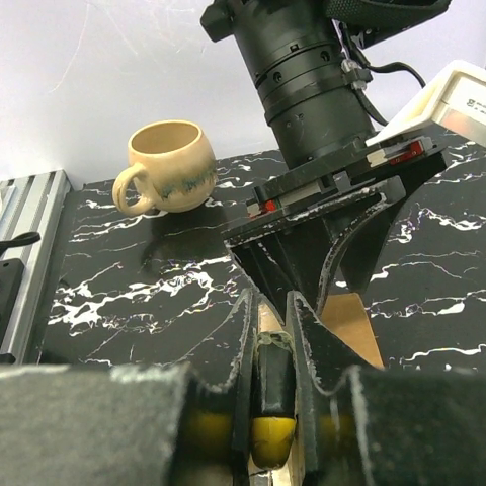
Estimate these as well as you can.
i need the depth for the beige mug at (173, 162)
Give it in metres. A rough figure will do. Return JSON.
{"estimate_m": 0.43}
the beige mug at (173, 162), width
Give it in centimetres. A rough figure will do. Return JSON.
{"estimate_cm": 10}
